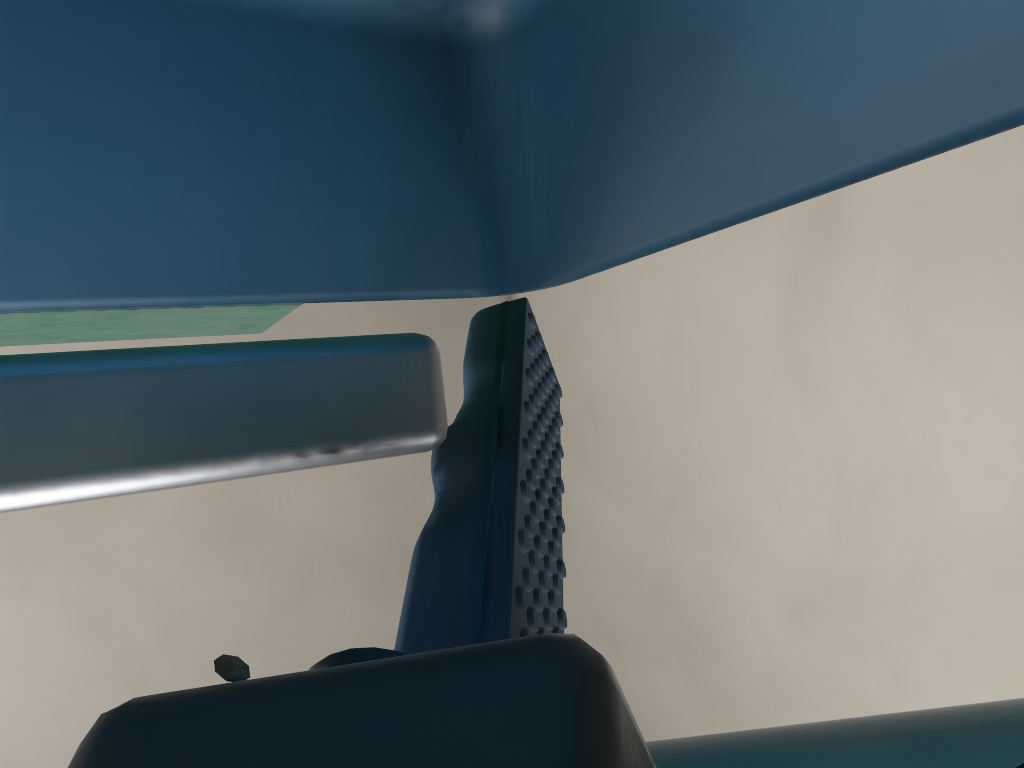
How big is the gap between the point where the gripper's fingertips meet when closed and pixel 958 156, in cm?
101.5

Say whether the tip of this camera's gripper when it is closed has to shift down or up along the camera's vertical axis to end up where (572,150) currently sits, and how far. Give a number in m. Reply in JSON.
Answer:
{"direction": "up", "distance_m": 0.019}

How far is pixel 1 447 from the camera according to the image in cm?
6.6

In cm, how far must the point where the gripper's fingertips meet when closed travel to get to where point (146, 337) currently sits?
31.8

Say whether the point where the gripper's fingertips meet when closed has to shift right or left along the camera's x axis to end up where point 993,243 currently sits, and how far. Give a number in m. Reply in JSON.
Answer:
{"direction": "right", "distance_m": 0.598}

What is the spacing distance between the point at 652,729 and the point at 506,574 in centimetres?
170.2

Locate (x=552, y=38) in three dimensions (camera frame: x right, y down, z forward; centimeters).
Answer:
(0.5, -4.1, 8.4)

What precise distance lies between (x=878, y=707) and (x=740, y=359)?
1.926ft

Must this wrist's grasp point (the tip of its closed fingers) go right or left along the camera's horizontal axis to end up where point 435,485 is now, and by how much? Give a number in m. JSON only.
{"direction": "left", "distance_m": 0.017}

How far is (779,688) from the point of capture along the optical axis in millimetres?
1260

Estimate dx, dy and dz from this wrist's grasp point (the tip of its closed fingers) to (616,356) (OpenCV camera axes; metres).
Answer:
(0.223, -0.052, 1.440)

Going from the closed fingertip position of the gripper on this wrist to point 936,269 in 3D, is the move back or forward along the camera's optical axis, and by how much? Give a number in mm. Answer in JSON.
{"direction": "forward", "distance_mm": 826}

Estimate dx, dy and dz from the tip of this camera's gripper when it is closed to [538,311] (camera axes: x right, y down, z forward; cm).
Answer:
(6.1, -17.8, 170.3)

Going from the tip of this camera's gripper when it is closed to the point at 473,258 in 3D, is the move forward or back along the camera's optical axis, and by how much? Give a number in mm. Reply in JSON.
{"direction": "back", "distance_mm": 45}

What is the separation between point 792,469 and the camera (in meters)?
1.195

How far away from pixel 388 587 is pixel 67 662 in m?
0.661

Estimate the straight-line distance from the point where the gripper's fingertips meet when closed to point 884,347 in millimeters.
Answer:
1046

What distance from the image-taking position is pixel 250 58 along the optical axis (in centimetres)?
7.9

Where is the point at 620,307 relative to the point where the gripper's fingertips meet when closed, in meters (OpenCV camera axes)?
(0.228, -0.157, 1.414)

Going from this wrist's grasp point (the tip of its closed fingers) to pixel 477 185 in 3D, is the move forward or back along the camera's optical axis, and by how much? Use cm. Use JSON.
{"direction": "back", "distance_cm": 4.4}
